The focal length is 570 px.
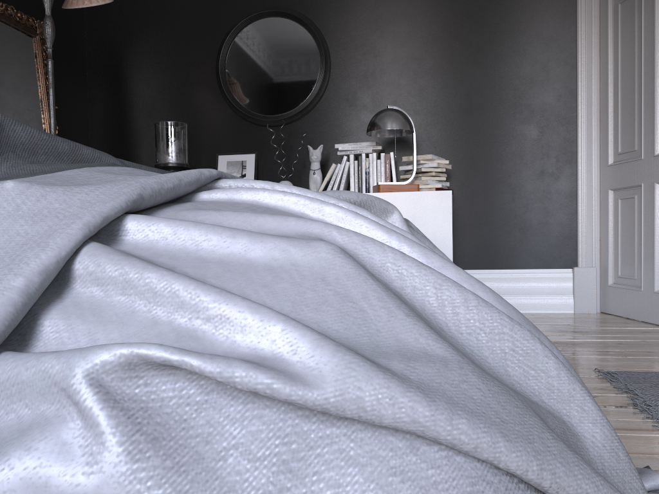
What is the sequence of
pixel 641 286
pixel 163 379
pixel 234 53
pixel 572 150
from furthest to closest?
pixel 234 53 → pixel 572 150 → pixel 641 286 → pixel 163 379

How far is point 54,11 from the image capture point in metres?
4.34

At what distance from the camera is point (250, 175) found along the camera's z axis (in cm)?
450

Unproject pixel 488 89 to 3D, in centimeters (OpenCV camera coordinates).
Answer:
(119, -126, 426)

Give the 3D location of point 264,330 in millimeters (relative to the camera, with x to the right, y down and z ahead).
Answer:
(-58, 64, 504)

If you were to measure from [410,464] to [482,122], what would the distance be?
412 centimetres

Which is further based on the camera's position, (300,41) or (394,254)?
(300,41)

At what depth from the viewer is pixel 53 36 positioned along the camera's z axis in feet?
10.6

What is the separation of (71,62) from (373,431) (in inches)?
192

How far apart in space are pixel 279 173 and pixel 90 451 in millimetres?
3866

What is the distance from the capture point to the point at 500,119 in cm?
426

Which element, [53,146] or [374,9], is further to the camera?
[374,9]

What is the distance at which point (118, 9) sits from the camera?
4.69 meters

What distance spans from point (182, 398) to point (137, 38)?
485 centimetres

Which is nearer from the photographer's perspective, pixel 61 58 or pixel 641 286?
pixel 641 286

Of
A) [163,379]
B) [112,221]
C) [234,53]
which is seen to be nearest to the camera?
[163,379]

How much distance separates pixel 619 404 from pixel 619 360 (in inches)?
29.6

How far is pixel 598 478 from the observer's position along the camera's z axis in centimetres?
57

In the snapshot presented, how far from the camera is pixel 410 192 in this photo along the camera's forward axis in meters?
3.74

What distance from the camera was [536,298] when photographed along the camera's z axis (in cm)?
424

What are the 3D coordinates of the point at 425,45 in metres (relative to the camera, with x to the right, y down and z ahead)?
(0.72, -1.61, 4.32)

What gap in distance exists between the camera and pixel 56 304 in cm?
56

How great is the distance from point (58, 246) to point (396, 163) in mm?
3967
